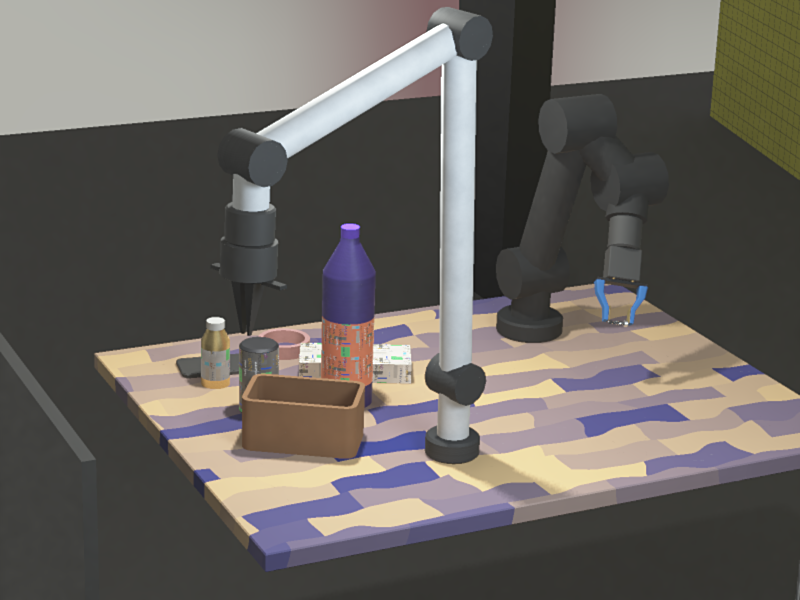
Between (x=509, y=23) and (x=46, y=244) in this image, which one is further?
(x=46, y=244)

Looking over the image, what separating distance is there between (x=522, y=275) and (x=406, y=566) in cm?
112.6

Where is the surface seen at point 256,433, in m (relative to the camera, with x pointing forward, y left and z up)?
(3.148, 0.229, -0.213)

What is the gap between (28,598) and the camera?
3033 millimetres

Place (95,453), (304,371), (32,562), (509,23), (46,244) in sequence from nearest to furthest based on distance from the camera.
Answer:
(32,562), (304,371), (95,453), (509,23), (46,244)

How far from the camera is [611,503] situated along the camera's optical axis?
3.080 metres

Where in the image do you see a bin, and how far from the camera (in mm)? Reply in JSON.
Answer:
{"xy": [303, 416], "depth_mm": 3127}

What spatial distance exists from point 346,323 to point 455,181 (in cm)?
40.0

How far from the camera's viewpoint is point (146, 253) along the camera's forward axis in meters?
6.433

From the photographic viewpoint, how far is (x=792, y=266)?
21.372 ft

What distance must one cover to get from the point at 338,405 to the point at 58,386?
231.0 cm

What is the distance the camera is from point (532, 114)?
5862 mm

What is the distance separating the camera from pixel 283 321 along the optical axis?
5898 millimetres

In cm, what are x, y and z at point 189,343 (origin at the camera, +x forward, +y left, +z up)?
(358.2, 38.2, -7.9)

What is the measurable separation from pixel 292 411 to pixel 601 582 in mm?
1524

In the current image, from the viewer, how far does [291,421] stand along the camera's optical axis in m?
3.132

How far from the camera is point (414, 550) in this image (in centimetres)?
455.5

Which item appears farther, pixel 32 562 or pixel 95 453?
pixel 95 453
